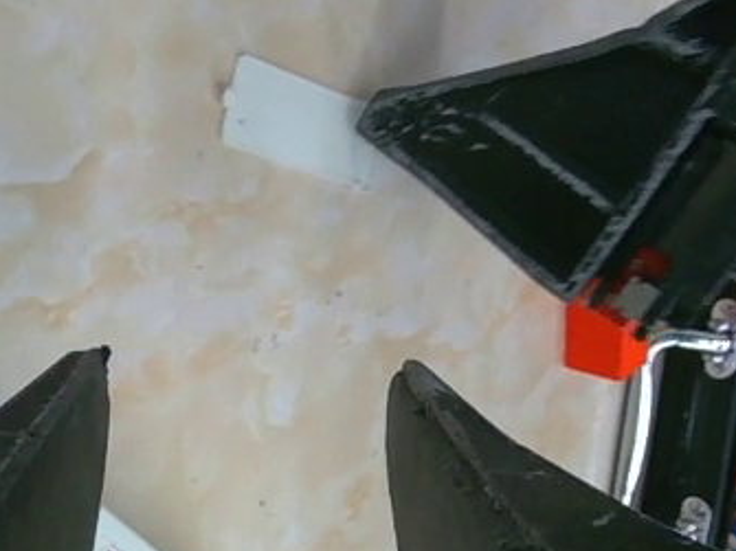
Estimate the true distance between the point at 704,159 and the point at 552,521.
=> 0.155 meters.
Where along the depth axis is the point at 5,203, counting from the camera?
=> 0.197 meters.
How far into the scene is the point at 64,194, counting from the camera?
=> 0.208 meters.
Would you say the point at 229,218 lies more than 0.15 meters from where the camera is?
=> Yes.
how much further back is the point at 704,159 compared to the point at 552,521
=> 0.135 meters.
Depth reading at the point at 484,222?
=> 0.255 meters.
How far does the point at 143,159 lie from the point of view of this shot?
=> 0.224 meters.
